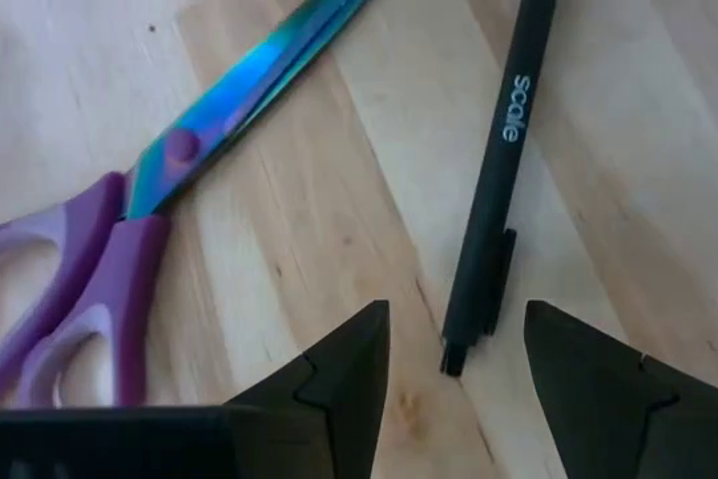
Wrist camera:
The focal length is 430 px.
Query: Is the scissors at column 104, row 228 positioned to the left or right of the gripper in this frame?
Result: Left.
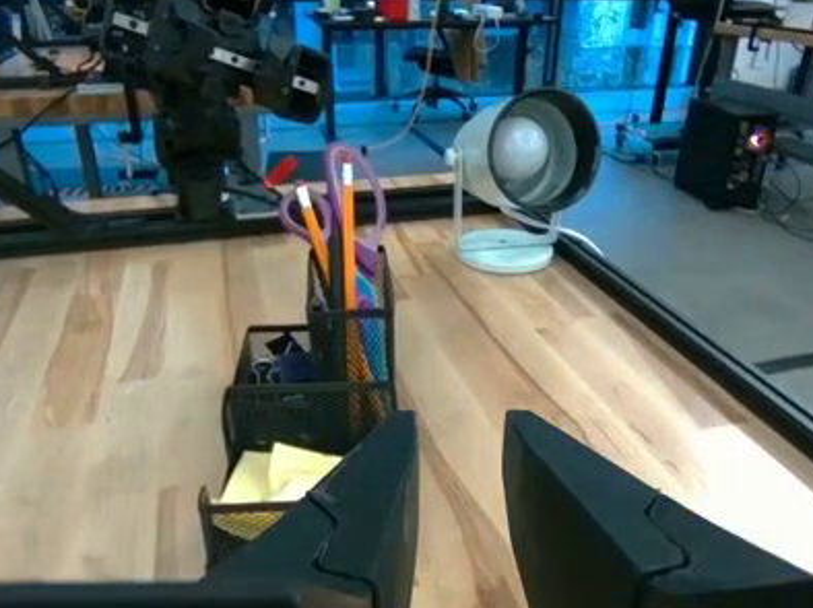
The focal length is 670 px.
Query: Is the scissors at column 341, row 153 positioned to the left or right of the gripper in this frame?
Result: Left.
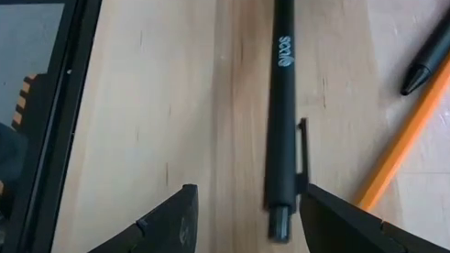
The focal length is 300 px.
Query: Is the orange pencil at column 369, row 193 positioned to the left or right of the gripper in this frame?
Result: Right.
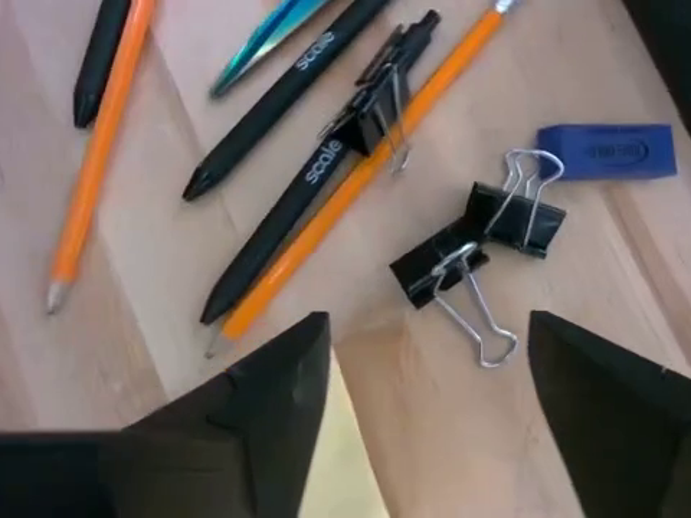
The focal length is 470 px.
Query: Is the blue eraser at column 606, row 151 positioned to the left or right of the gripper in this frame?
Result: Right.
